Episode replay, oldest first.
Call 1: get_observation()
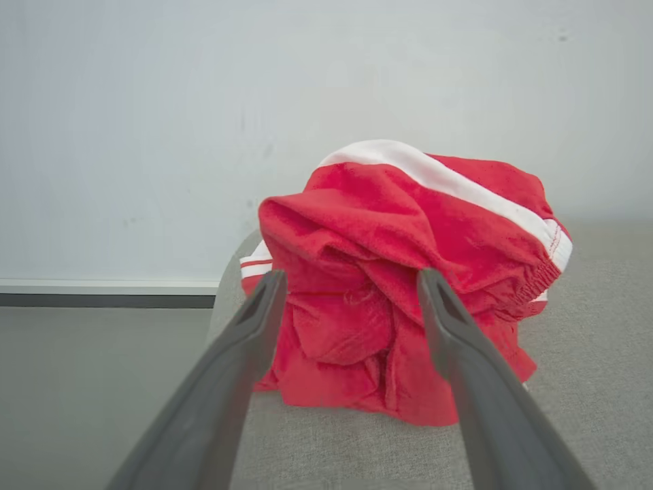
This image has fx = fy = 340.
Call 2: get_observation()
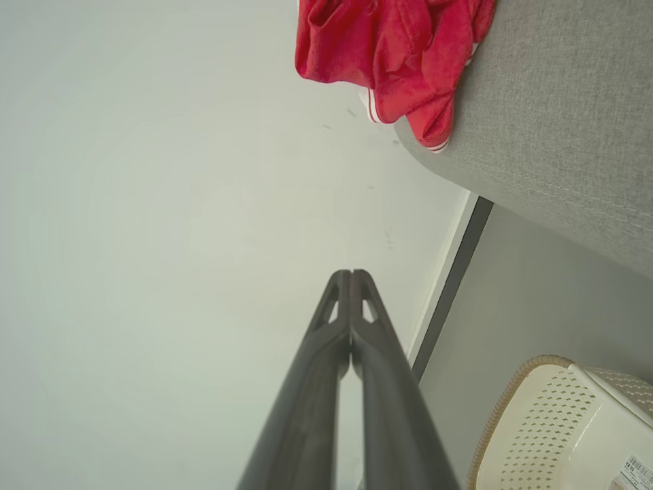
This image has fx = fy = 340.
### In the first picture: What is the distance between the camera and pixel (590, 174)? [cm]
48.9

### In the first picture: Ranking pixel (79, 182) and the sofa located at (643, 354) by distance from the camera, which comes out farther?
pixel (79, 182)

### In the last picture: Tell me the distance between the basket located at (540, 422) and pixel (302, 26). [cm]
55.9

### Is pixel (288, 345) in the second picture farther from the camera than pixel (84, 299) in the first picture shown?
yes

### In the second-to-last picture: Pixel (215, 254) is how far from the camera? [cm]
61.9

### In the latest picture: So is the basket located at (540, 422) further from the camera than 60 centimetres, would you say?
no

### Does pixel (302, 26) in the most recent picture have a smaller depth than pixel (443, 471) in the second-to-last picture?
no

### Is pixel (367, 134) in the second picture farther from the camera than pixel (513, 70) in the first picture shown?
yes

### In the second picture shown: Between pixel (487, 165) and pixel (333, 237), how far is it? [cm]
44.7

